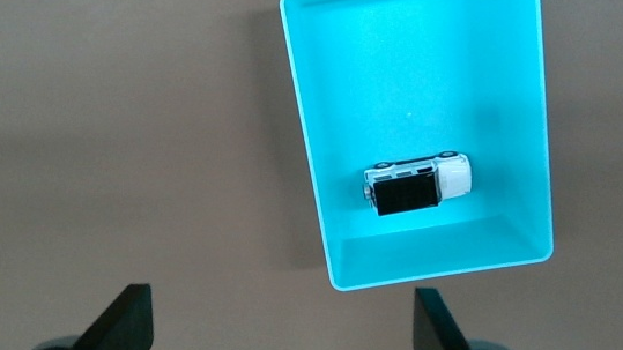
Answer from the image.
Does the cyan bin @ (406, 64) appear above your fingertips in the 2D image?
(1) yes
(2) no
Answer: 1
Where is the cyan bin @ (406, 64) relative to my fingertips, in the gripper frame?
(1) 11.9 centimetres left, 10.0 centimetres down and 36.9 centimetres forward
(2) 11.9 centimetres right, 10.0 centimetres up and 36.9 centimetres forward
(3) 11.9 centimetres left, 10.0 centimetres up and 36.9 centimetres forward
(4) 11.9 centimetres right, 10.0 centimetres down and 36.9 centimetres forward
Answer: 2
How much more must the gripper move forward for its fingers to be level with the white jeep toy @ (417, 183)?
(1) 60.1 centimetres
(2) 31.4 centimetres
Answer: 2
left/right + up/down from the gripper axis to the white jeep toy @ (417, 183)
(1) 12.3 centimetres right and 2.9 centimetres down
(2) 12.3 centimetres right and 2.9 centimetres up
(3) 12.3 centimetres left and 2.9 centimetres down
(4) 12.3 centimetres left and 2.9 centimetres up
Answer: 1
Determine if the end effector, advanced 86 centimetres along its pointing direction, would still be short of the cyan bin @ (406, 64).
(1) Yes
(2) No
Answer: 2
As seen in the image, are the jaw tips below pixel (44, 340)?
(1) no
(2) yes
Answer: 1
